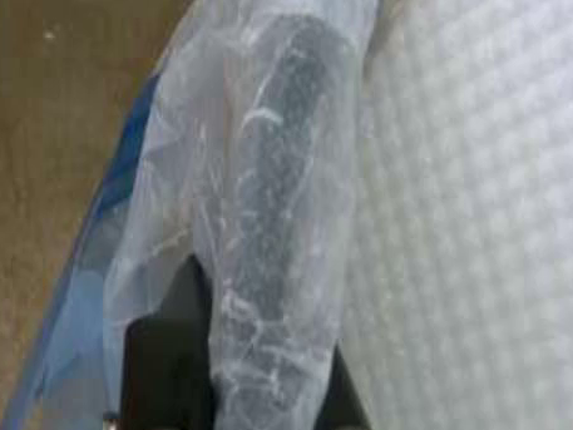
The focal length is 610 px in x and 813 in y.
(1) In three-dimensional space, how far apart are the point at (184, 223) and the point at (564, 377) (mm)? Leave out the unit.
Solution: 106
(2) How much more distant than the point at (564, 377) is the point at (108, 114) (mm)? Leave out the unit.
Solution: 487
(3) What's the range from the camera to the point at (184, 223) (mm)? Leave out the unit.
Solution: 137
